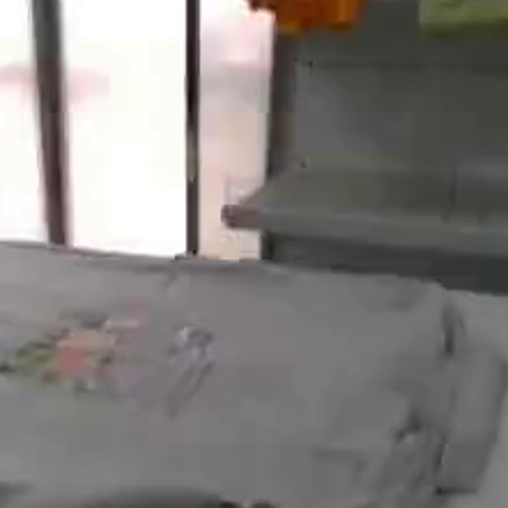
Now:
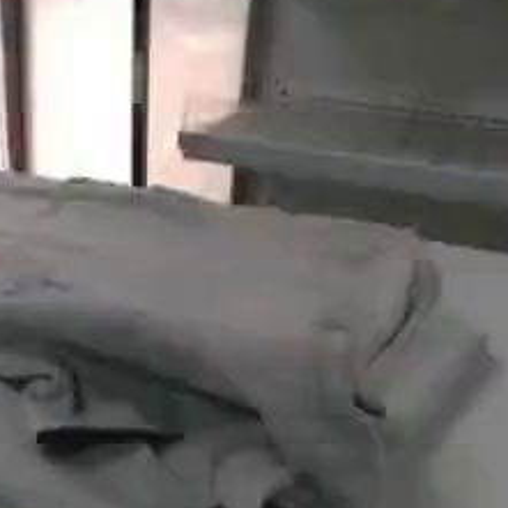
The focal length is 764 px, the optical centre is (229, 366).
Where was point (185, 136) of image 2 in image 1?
[230, 209]
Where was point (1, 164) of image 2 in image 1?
[41, 236]
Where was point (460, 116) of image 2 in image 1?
[460, 178]
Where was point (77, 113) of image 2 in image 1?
[111, 190]
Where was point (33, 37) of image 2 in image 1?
[69, 125]
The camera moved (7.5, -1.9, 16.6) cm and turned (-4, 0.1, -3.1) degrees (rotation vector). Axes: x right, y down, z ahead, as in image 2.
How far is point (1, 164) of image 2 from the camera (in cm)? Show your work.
Same point in image 1: (41, 236)
Lens distortion: small
With the camera's turn undone = (41, 236) rotated by (4, -0.1, 3.1) degrees = (46, 170)
Disparity in x = 46 - 1 = 45 px
Pixels from centre = 46 - 229 = -183 px
Depth = (focal length × move right - pixels from centre × move ahead) / disparity = (764 × 7.5 - (-183) × 16.6) / 45 = (5730 - (-3037.8)) / 45 = 8767.8 / 45 = 194.8 cm
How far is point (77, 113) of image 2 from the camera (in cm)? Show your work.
Same point in image 1: (111, 190)
Lens distortion: small
With the camera's turn undone = (111, 190) rotated by (4, -0.1, 3.1) degrees = (119, 126)
Disparity in x = 119 - 77 = 42 px
Pixels from centre = 119 - 229 = -110 px
Depth = (focal length × move right - pixels from centre × move ahead) / disparity = (764 × 7.5 - (-110) × 16.6) / 42 = (5730 - (-1826)) / 42 = 7556 / 42 = 179.9 cm
